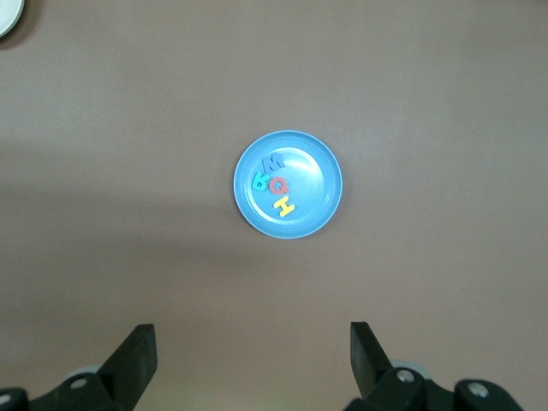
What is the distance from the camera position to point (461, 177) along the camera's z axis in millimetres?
616

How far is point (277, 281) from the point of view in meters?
0.649

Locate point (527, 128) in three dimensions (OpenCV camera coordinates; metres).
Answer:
(0.460, -0.145, 0.602)

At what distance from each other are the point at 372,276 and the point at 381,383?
0.564 meters

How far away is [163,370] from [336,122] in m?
0.604

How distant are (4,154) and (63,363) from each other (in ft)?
1.433

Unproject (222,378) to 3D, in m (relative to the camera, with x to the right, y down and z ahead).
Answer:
(-0.110, 0.353, 0.676)

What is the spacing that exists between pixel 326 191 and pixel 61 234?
0.525 meters

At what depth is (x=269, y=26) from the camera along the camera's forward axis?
59.4 centimetres

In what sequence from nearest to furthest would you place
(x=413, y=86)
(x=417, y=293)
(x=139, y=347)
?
(x=139, y=347)
(x=413, y=86)
(x=417, y=293)

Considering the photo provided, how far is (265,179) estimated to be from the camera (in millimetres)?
621

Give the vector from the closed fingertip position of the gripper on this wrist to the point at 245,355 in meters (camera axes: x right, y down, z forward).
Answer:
(-0.051, 0.242, 0.505)

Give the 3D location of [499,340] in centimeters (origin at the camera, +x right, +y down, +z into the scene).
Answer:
(44.4, 26.5, 65.2)

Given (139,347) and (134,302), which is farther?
(134,302)

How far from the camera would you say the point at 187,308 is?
2.168ft

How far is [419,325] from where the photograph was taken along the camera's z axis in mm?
652

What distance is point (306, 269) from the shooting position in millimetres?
645

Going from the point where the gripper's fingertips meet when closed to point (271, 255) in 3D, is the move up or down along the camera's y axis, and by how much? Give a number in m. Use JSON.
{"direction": "down", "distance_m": 0.035}

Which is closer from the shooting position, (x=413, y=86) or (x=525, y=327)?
(x=413, y=86)

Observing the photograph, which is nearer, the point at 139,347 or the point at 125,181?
the point at 139,347

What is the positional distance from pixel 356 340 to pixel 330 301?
21.08 inches

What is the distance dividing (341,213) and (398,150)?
158mm

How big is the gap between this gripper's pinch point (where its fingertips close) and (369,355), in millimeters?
63

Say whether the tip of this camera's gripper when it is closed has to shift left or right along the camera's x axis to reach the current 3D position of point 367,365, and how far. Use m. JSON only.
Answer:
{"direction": "right", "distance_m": 0.045}

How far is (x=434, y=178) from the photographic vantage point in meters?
0.617

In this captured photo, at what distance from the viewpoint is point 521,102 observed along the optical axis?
59.7 centimetres

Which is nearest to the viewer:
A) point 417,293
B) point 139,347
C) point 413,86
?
point 139,347
